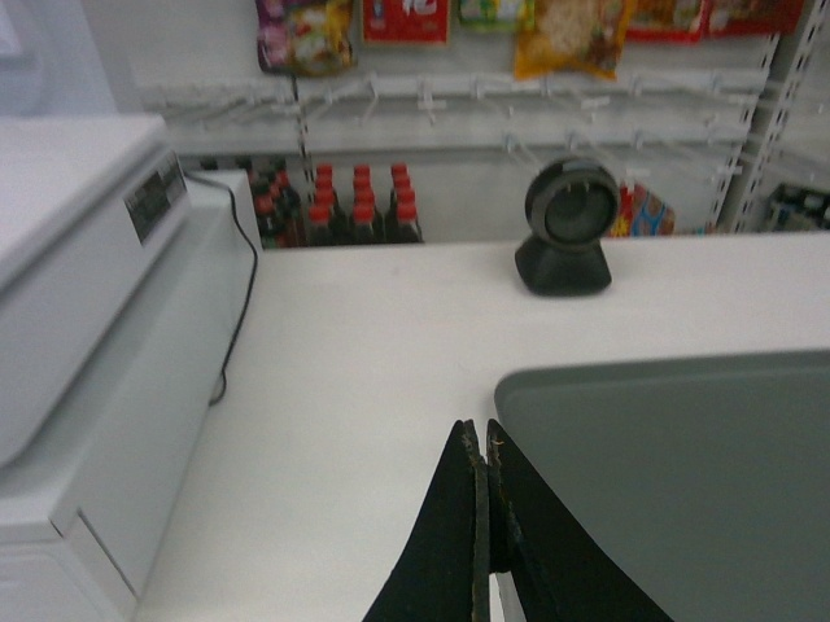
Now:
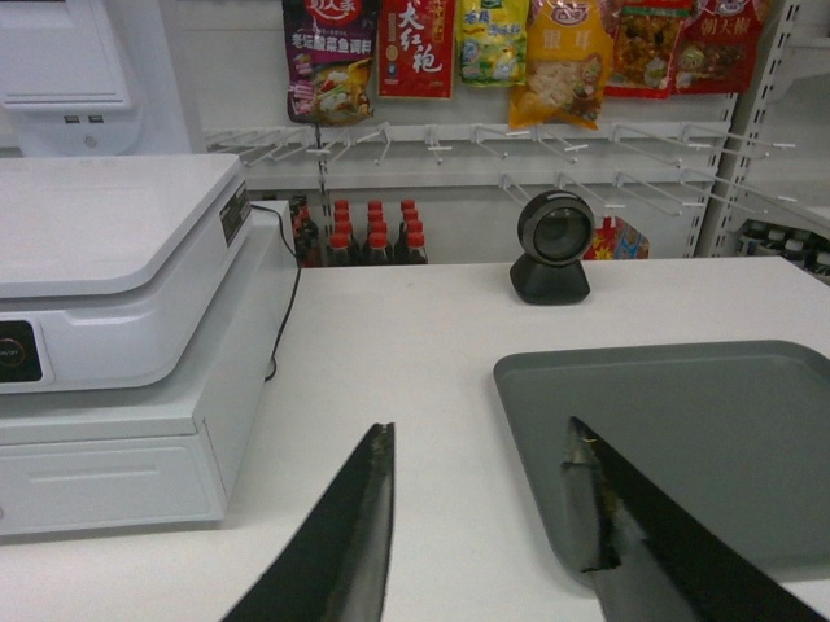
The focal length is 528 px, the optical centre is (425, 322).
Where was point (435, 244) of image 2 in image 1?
[429, 214]
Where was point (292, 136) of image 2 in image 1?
[265, 90]
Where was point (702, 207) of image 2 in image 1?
[733, 171]
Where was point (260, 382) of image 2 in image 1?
[199, 413]
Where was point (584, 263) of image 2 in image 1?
[603, 245]
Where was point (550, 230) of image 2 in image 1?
[565, 207]
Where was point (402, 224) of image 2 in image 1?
[393, 192]
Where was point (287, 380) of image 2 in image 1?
[239, 403]
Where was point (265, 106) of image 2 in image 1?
[233, 55]
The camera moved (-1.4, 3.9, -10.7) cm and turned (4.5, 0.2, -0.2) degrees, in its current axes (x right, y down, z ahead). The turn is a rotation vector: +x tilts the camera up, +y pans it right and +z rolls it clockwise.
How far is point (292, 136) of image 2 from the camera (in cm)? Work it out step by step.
Match in image 1: (265, 90)
Lens distortion: small
Without the rotation = (265, 90) rotated by (-4.5, -0.2, 0.2) degrees = (269, 137)
Shift in x = 269 − 292 = -23 px
Pixels from centre = 269 − 425 = -156 px
Depth = (focal length × move right − pixels from centre × move ahead) / shift = (528 × (-1.4) − (-156) × (-10.7)) / (-23) = (-739.2 − 1669.2) / (-23) = -2408.4 / (-23) = 104.7 cm
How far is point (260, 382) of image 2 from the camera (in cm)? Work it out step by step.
Match in image 1: (199, 413)
Lens distortion: small
Without the rotation = (199, 413) rotated by (-4.5, -0.2, 0.2) degrees = (193, 456)
Shift in y = 456 − 382 = 74 px
Pixels from centre = 456 − 322 = 134 px
Depth = (focal length × move down − pixels from centre × move ahead) / shift = (528 × 3.9 − 134 × (-10.7)) / 74 = (2059.2 − (-1433.8)) / 74 = 3493 / 74 = 47.2 cm
